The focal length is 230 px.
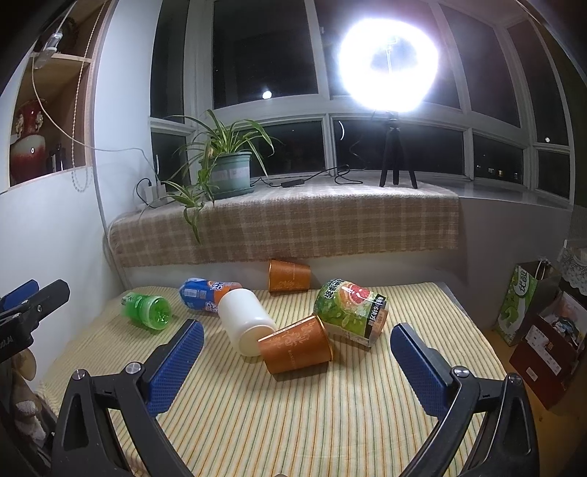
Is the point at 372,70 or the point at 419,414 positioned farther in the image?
the point at 372,70

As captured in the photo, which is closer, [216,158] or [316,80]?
[216,158]

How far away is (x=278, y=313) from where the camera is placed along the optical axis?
411 mm

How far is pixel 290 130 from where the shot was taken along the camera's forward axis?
3.546 ft

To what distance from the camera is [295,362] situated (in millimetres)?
261

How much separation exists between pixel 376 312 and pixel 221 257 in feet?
1.186

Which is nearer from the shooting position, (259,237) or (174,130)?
(259,237)

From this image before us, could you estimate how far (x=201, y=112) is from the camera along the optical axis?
100.0 cm

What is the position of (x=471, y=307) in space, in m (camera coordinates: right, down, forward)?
(0.523, 0.157, 0.508)

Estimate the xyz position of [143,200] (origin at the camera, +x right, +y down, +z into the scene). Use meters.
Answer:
(-0.540, -0.194, 0.657)

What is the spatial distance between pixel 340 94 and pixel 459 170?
85.1cm

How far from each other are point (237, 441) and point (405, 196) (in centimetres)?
49.6

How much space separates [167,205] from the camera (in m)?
0.648

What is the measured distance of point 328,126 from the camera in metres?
1.030

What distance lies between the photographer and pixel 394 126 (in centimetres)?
45.2

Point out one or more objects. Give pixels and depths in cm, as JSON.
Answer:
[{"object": "white cup", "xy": [247, 320], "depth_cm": 29.2}, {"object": "grapefruit-print cup", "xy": [349, 312], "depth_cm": 29.4}, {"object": "striped cloth", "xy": [294, 422], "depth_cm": 20.6}]

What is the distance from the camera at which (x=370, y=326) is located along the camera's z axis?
10.76 inches

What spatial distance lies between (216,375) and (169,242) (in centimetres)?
35.6
